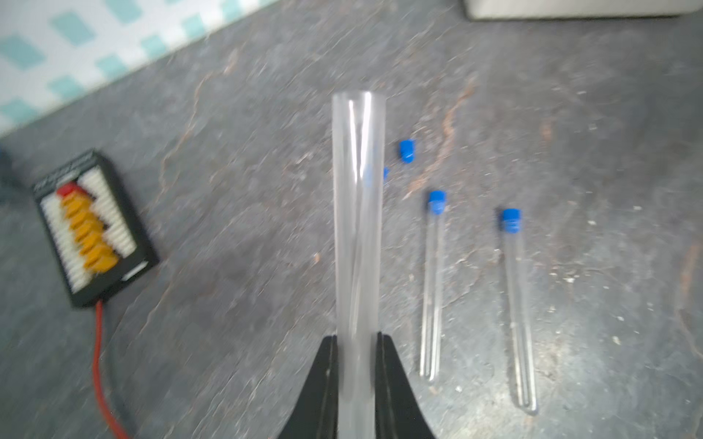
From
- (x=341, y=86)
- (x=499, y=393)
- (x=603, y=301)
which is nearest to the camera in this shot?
(x=499, y=393)

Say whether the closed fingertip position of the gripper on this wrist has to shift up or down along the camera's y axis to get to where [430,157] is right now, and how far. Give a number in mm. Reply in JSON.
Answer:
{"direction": "up", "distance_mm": 108}

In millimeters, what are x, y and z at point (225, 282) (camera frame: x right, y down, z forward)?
(-124, 62, 234)

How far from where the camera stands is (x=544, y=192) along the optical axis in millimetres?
259

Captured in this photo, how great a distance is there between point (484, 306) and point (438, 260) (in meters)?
0.054

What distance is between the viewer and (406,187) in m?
0.264

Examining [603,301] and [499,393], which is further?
[603,301]

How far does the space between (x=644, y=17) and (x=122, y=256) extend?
0.693 m

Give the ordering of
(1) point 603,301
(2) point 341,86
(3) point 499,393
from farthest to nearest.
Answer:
(2) point 341,86 → (1) point 603,301 → (3) point 499,393

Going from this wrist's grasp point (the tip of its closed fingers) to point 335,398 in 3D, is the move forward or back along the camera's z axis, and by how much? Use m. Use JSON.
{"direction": "back", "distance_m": 0.023}

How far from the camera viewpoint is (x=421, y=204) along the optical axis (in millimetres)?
257

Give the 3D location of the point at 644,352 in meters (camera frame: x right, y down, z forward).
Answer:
(0.247, 0.113, 0.210)

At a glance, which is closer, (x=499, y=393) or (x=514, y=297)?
(x=499, y=393)

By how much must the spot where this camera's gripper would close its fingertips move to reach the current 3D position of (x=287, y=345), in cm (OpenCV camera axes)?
(-6.1, 5.9, 12.1)

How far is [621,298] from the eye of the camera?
0.736ft

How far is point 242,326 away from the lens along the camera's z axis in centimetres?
22.2

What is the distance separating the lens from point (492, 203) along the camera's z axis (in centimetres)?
25.6

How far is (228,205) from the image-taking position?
0.852ft

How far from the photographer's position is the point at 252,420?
199mm

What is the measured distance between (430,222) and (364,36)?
26.1 cm

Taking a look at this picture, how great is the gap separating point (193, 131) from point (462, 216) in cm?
31.7

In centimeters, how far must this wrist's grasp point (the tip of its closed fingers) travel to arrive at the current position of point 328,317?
13.6

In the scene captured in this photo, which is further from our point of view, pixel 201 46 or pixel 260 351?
pixel 201 46

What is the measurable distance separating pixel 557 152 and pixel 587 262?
4.53 inches

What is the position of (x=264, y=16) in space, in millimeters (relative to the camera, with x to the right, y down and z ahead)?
(-132, -265, 354)

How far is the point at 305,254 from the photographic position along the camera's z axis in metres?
0.242

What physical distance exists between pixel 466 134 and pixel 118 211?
14.66 inches
